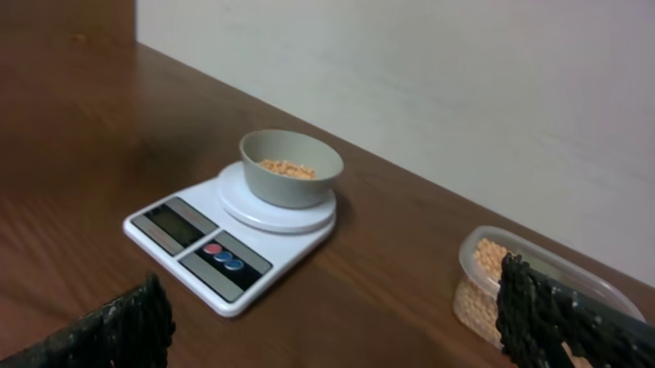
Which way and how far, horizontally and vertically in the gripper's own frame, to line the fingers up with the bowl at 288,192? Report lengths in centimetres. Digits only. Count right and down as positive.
[-3.9, 8.2]
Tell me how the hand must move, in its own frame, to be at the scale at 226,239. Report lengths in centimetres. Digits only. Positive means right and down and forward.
[-9.8, 11.7, 20.3]
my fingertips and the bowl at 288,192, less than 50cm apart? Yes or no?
Yes
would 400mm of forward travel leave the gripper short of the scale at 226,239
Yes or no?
No
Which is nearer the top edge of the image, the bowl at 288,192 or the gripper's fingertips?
The bowl at 288,192
